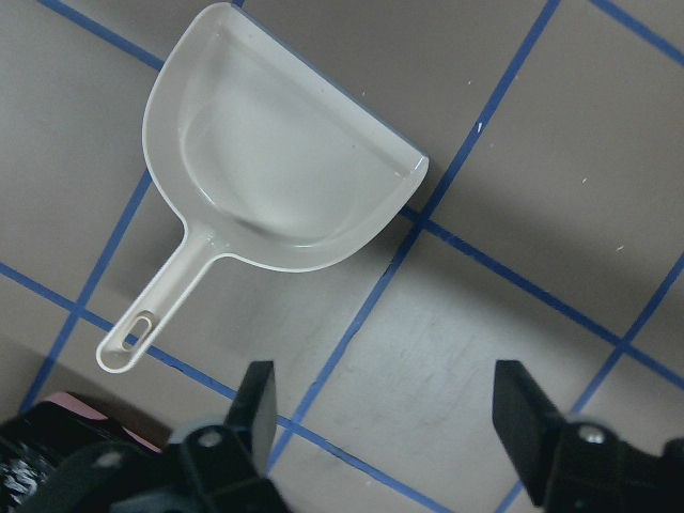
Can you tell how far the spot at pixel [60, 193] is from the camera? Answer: 18.4 inches
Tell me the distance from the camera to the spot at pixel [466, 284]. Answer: 19.5 inches
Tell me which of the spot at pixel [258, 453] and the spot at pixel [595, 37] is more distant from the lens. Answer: The spot at pixel [595, 37]
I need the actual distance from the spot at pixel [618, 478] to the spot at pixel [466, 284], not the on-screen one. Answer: 16.3 inches
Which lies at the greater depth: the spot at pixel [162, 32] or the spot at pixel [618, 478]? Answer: The spot at pixel [162, 32]
